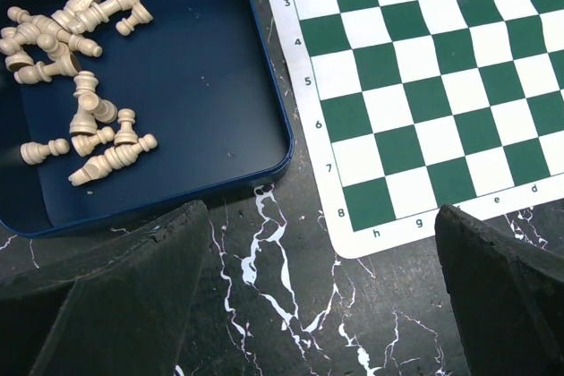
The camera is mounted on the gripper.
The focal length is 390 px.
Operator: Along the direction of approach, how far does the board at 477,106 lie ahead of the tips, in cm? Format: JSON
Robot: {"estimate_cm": 17.5}
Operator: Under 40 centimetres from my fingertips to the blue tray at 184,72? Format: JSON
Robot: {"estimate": true}
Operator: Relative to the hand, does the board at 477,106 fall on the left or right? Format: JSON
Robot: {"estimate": "right"}
